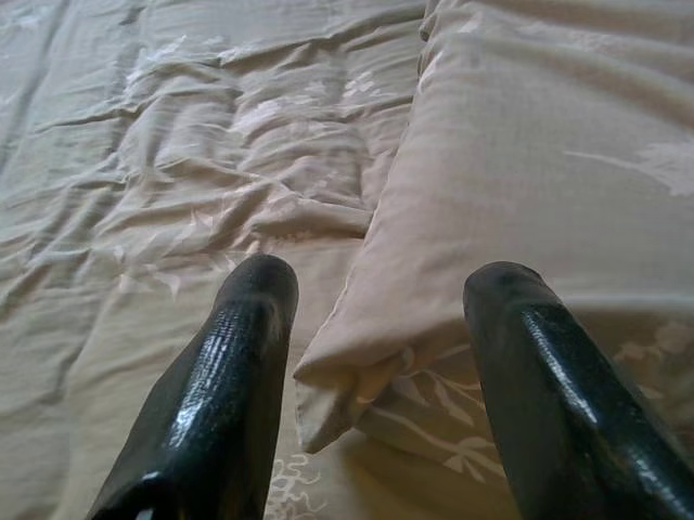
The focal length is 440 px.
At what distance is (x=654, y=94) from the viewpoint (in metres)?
0.29

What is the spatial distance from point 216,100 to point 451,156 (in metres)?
0.37

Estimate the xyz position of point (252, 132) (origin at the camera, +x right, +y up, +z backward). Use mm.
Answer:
(-111, 149, -512)

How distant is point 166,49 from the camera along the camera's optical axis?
0.62 m

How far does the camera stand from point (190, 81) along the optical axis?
57.5cm

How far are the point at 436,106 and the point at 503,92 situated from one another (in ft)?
0.17

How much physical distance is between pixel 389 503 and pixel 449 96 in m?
0.30

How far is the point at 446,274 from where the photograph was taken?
23.4cm

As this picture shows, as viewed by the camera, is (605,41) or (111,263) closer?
(605,41)

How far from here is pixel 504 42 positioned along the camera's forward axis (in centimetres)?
37.0

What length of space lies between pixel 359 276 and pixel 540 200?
0.12m

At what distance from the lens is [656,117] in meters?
0.28

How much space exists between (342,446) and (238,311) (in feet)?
0.85

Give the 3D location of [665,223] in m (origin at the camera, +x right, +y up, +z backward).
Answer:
(0.170, 0.020, -0.233)

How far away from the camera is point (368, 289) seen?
25.2 centimetres

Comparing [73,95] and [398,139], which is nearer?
[398,139]

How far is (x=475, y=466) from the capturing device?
26.9 centimetres

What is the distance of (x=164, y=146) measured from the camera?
19.99 inches

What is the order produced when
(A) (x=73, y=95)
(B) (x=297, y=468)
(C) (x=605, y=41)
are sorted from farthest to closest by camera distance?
(A) (x=73, y=95)
(C) (x=605, y=41)
(B) (x=297, y=468)

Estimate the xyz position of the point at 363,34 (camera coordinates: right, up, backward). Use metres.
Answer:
(0.022, 0.308, -0.594)

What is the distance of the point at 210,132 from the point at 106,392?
0.31 m

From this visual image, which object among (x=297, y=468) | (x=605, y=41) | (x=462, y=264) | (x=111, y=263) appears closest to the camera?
(x=462, y=264)

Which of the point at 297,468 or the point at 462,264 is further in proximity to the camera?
the point at 297,468
